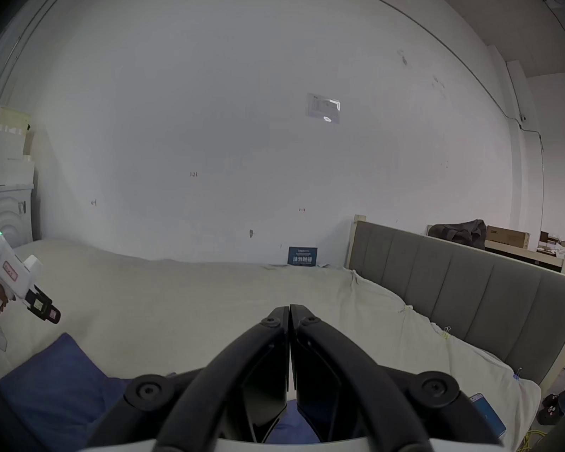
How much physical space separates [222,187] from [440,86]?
2.269 meters

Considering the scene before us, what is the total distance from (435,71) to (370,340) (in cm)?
244.6

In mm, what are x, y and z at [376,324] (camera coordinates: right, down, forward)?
(297, 320, 551)

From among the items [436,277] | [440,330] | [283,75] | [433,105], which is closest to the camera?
[440,330]

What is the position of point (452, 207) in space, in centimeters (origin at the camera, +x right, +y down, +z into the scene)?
(161.8, -16.2, 146.4)

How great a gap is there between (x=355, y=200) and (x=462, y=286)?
846mm

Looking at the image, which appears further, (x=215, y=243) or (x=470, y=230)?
(x=215, y=243)

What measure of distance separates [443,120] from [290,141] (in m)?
1.584

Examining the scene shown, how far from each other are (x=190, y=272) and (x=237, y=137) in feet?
2.344

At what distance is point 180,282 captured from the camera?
2.369ft

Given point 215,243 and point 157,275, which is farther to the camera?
point 215,243

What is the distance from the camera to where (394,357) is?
1.304 ft

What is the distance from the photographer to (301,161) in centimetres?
107.9

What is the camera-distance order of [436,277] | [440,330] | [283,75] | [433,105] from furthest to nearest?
[433,105]
[283,75]
[436,277]
[440,330]

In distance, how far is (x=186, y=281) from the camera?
2.425 feet

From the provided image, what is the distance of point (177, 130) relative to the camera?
90.0 centimetres

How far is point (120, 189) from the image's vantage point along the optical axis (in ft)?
2.848

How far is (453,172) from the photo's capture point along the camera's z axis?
141.6cm

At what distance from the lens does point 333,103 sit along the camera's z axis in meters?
1.065

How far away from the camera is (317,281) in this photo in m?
0.885

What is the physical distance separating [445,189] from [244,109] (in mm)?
1774

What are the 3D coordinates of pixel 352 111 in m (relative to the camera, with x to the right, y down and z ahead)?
(0.444, -0.731, 1.100)
